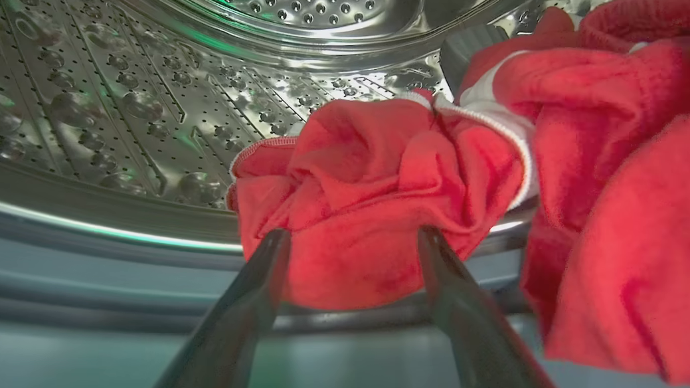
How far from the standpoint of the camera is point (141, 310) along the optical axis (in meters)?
0.121

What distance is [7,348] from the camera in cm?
9.3

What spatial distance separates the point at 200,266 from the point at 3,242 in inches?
2.53

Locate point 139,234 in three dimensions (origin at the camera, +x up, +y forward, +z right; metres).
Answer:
(-0.017, 0.136, -0.085)

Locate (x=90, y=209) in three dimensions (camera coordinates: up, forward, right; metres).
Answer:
(-0.006, 0.133, -0.104)

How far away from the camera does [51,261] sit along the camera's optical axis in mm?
113

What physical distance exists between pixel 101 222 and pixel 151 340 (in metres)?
0.052

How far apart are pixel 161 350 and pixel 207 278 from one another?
0.030 meters

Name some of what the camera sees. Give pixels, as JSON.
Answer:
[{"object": "red clothes", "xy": [657, 184]}, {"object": "perforated steel drum", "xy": [126, 103]}]

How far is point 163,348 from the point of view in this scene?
117 millimetres

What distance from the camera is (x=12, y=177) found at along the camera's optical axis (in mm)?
123

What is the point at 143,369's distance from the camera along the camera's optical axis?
11.1 centimetres

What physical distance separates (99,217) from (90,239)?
0.011m

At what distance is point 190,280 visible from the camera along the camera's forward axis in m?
0.134

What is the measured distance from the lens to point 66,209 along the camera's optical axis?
127 mm
